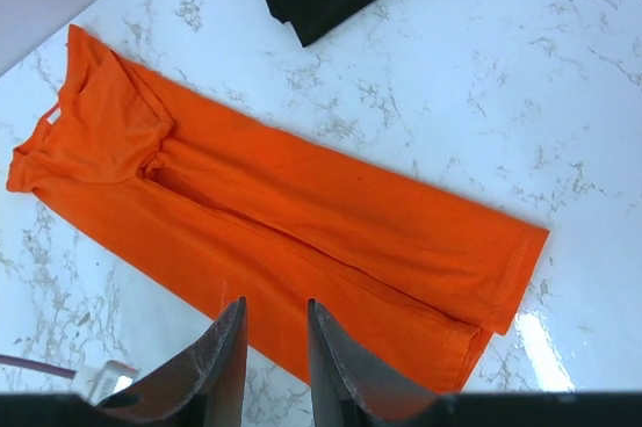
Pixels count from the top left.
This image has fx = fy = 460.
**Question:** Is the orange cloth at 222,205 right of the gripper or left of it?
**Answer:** left

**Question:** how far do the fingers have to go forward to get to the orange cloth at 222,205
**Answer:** ~26.4 cm

